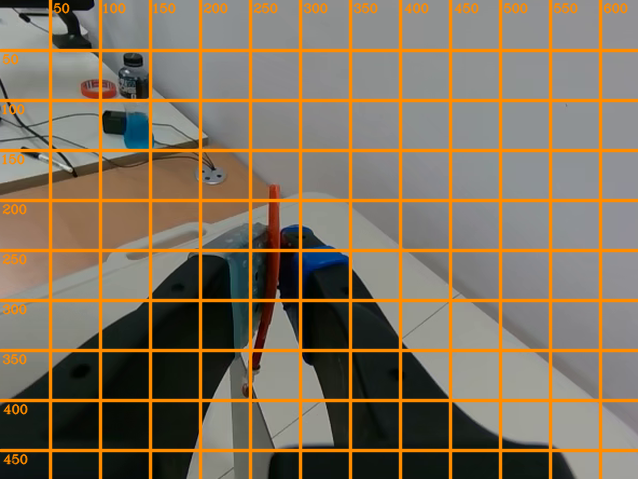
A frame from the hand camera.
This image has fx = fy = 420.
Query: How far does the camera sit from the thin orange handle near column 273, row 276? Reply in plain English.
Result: Depth: 12.3 centimeters.
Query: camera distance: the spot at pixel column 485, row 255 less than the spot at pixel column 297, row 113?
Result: yes
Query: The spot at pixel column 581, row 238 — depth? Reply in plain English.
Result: Maybe 55.3 centimeters.
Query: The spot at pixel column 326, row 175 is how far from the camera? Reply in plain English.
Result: The camera is 86.5 centimeters from the spot at pixel column 326, row 175.
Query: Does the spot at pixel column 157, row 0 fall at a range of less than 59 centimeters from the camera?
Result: no
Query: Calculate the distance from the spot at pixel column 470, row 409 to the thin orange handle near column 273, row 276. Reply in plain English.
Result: Around 39.7 centimeters, point to point.
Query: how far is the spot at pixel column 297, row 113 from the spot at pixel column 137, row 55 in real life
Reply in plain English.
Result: I'd say 37.8 centimeters.
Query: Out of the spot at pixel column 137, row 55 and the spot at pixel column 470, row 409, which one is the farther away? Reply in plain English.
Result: I think the spot at pixel column 137, row 55.
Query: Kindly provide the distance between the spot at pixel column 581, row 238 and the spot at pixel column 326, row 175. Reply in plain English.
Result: Around 47.4 centimeters, point to point.
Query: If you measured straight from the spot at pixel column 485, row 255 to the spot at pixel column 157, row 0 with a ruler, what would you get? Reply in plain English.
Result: About 103.2 centimeters apart.
